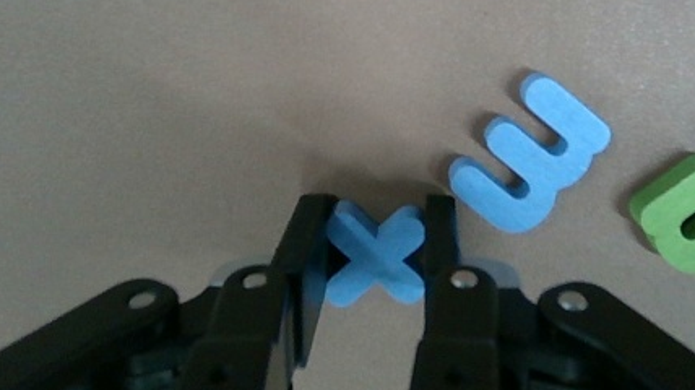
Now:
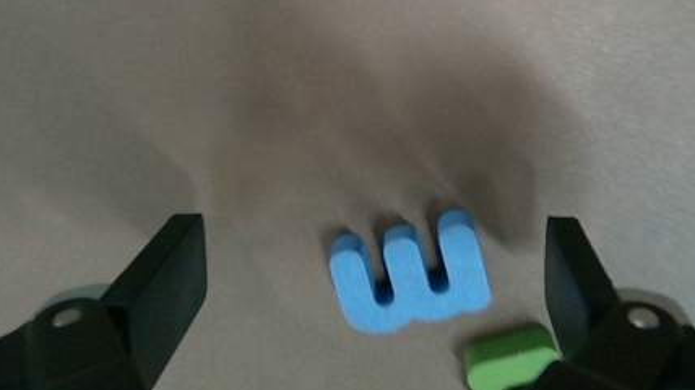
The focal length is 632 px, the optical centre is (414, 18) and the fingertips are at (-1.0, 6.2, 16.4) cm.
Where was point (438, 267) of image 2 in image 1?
[548, 134]
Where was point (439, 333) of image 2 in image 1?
[592, 193]
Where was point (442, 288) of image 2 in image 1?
[562, 148]
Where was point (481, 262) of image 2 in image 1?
[578, 102]
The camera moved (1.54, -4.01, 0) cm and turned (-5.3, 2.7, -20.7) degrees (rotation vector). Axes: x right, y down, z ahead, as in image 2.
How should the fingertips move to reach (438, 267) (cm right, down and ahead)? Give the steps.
Same point in image 1: (548, 134)
Lens distortion: small
With the camera's turn undone = (548, 134) rotated by (5.3, -2.7, 20.7) degrees = (478, 109)
Disparity in y = 109 - 267 = -158 px
Pixels from centre = 109 - 18 = 91 px
Depth = (focal length · move down - pixels from centre · move ahead) / disparity = (632 · (-4.01) - 91 · 0) / (-158) = (-2534.32 - 0) / (-158) = -2534.32 / (-158) = 16.0 cm
Right of the camera = (x - centre x) · depth / focal length = (438 - 414) · 16.0 / 632 = 0.6 cm
Down from the camera = (y - centre y) · depth / focal length = (267 - 18) · 16.0 / 632 = 6.3 cm
From the fingertips = (right, down, depth) - fingertips = (0.6, 6.3, 16.0) - (-1.0, 6.2, 16.4) = (1.6, 0.1, -0.4) cm
Would the fingertips close on that exact spot? yes
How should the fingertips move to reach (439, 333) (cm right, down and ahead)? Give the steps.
Same point in image 1: (592, 193)
Lens distortion: small
With the camera's turn undone = (592, 193) rotated by (5.3, -2.7, 20.7) degrees = (497, 175)
Disparity in y = 175 - 333 = -158 px
Pixels from centre = 175 - 18 = 157 px
Depth = (focal length · move down - pixels from centre · move ahead) / disparity = (632 · (-4.01) - 157 · 0) / (-158) = (-2534.32 - 0) / (-158) = -2534.32 / (-158) = 16.0 cm
Right of the camera = (x - centre x) · depth / focal length = (439 - 414) · 16.0 / 632 = 0.6 cm
Down from the camera = (y - centre y) · depth / focal length = (333 - 18) · 16.0 / 632 = 8.0 cm
From the fingertips = (right, down, depth) - fingertips = (0.6, 8.0, 16.0) - (-1.0, 6.2, 16.4) = (1.6, 1.8, -0.4) cm
Would the fingertips close on that exact spot? no
